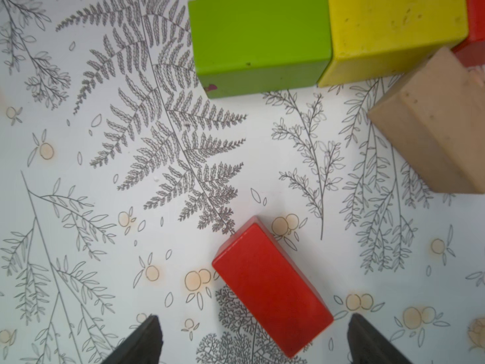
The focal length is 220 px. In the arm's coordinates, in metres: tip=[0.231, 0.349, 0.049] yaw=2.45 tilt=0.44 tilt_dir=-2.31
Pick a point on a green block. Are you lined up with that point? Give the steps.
Green block: at (257, 44)
Where the gripper would land: (252, 311)
Error right in the picture ~ 0.002 m
Error up in the picture ~ 0.115 m
Picture right, in the arm's axes = (cos(yaw), sin(yaw)) = (cos(2.45), sin(2.45)) = (-0.770, 0.638)
Picture up, in the arm's axes = (-sin(yaw), cos(yaw)) = (-0.638, -0.770)
Move = error right * picture right + error up * picture up = 0.002 * (-0.770, 0.638) + 0.115 * (-0.638, -0.770) = (-0.075, -0.087) m
Target = tip + move = (0.231, 0.349) + (-0.075, -0.087) = (0.156, 0.262) m
Length of the move = sqrt((-0.075)**2 + (-0.087)**2) = 0.115 m
Lined up (within 0.02 m)? 0.115 >= 0.02, so no
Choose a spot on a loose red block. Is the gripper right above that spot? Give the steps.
Loose red block: at (270, 286)
Where the gripper would land: (252, 311)
Error right in the picture ~ 0.009 m
Error up in the picture ~ 0.013 m
Picture right, in the arm's axes = (cos(yaw), sin(yaw)) = (cos(2.45), sin(2.45)) = (-0.770, 0.638)
Picture up, in the arm's axes = (-sin(yaw), cos(yaw)) = (-0.638, -0.770)
Move = error right * picture right + error up * picture up = 0.009 * (-0.770, 0.638) + 0.013 * (-0.638, -0.770) = (-0.015, -0.004) m
Target = tip + move = (0.231, 0.349) + (-0.015, -0.004) = (0.216, 0.345) m
Length of the move = sqrt((-0.015)**2 + (-0.004)**2) = 0.016 m
Lined up (within 0.02 m)? 0.016 < 0.02, so yes
